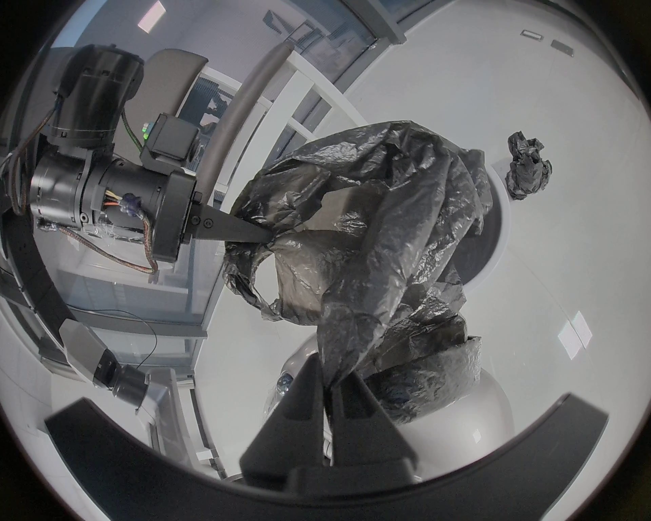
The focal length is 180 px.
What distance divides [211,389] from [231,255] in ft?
7.281

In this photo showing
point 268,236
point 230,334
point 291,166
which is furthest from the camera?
point 230,334

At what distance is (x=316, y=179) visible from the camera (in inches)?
5.01

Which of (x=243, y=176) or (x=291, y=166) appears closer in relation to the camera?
(x=291, y=166)

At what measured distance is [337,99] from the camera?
0.879 feet

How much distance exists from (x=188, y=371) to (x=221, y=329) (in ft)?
6.689

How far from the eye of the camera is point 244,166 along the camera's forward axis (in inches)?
10.51

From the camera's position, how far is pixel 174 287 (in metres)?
1.197

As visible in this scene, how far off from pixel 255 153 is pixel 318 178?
218 millimetres

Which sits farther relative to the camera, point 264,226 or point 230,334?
point 230,334

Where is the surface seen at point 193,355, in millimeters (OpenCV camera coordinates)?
(-1970, 1417, 2063)

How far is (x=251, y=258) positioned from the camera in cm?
14.3

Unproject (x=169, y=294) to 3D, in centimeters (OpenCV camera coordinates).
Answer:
(-134.8, 29.1, 120.5)

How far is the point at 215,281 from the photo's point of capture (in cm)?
137.4

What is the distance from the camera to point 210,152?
0.712 ft

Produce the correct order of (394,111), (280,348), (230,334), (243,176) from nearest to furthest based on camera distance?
(243,176) < (394,111) < (280,348) < (230,334)

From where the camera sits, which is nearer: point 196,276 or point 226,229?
point 226,229

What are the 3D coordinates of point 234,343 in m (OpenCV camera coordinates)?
(-0.636, 0.579, 1.089)

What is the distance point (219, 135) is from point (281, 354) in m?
0.782

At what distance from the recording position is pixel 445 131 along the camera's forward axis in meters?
0.382

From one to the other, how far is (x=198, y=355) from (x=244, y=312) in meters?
1.834

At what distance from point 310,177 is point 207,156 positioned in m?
0.219

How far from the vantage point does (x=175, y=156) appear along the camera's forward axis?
93mm
